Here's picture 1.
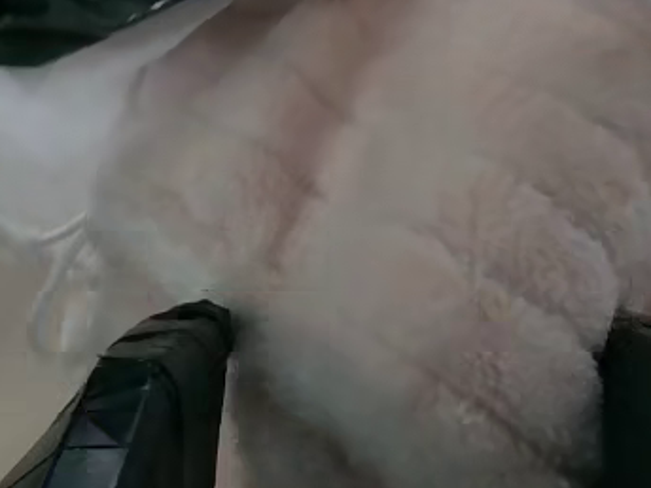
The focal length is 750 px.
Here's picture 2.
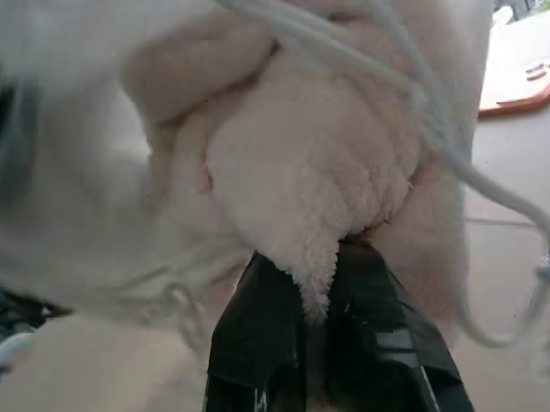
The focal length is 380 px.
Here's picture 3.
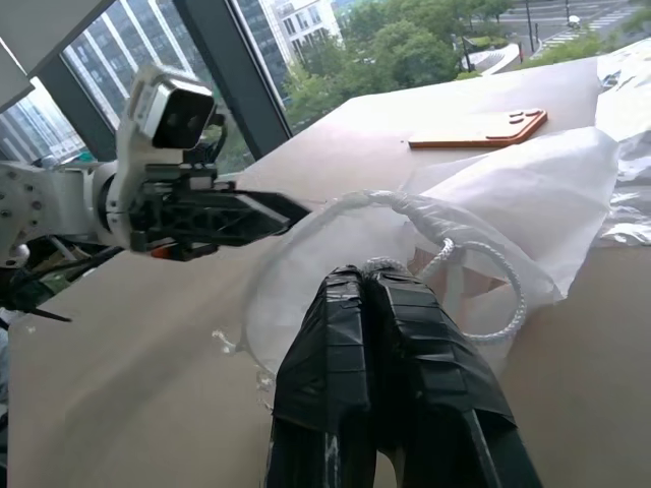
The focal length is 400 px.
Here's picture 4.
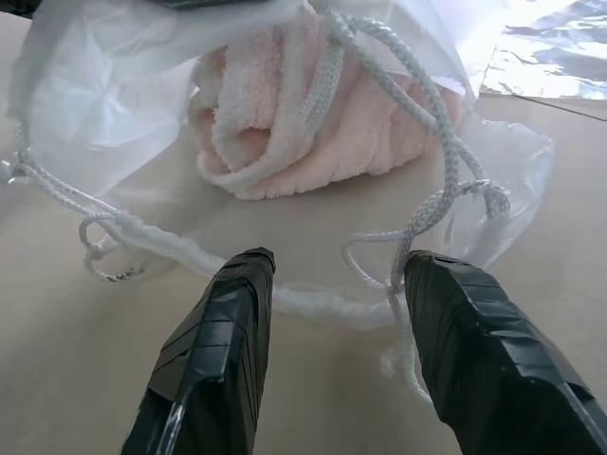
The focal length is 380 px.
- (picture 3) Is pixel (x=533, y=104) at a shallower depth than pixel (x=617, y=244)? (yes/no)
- No.
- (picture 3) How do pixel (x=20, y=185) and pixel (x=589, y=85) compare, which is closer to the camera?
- Pixel (x=20, y=185).
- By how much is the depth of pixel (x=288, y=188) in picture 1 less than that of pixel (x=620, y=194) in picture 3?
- 18.1 cm.
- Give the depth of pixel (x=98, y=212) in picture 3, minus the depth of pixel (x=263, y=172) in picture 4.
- 11.5 cm.
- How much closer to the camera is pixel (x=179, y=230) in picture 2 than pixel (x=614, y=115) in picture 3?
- 23.1 cm.
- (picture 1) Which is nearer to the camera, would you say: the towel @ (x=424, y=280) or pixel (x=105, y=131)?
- The towel @ (x=424, y=280).
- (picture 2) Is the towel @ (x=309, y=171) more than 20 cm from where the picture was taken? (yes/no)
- No.
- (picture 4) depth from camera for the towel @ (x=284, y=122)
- Roughly 14.2 cm.
